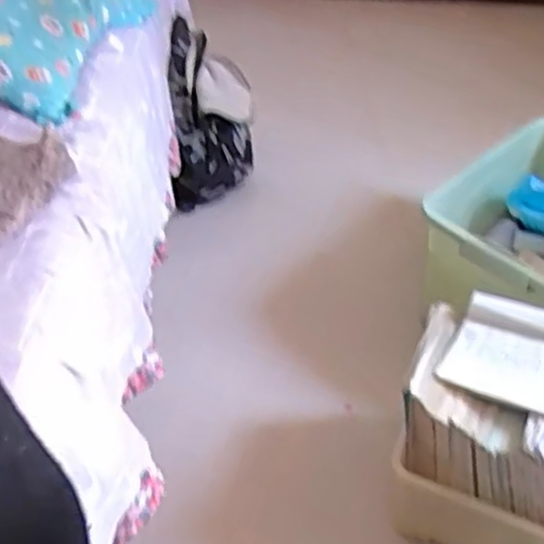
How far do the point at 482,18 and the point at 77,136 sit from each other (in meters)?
2.079

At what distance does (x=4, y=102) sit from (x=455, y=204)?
953mm

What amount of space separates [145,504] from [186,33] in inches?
41.72

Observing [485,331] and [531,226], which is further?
[531,226]

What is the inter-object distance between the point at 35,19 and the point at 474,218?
37.85 inches

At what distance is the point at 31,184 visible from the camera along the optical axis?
81.9 centimetres

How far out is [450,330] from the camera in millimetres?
1073

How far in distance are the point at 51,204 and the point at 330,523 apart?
731 mm

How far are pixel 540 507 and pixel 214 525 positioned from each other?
0.566 m

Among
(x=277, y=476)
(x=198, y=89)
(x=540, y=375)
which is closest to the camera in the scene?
(x=540, y=375)

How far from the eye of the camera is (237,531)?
1.272 metres

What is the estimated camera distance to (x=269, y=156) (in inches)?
71.81

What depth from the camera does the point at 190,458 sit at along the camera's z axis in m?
1.341

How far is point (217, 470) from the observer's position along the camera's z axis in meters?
1.326

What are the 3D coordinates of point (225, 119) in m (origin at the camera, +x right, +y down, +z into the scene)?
(-0.103, -0.344, 1.646)

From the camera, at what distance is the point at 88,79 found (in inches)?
40.30

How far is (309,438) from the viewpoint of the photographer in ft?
4.314

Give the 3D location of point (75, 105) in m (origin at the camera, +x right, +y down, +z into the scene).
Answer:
(-0.254, -0.218, 0.975)

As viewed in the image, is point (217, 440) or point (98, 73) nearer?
point (98, 73)

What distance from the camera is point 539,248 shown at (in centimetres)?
143.8

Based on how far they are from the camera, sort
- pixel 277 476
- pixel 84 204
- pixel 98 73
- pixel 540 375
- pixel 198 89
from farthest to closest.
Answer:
pixel 198 89
pixel 277 476
pixel 98 73
pixel 540 375
pixel 84 204

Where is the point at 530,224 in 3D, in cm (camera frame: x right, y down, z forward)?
(51.7, -9.6, 142.5)

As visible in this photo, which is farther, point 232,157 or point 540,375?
point 232,157
